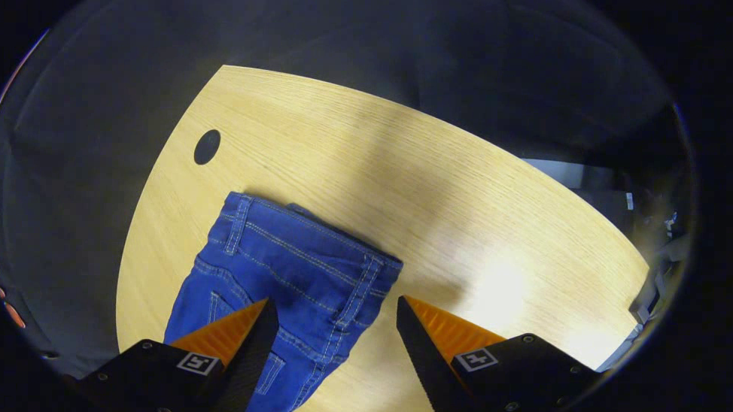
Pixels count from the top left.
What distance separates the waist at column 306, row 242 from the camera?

The depth is 0.182 m.

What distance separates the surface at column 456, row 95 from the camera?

The depth is 0.487 m.

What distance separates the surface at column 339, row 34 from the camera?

The depth is 0.352 m.

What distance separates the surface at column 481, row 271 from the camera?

The depth is 0.154 m.

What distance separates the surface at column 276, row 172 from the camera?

The depth is 0.212 m.

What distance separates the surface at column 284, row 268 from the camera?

The depth is 0.180 m.

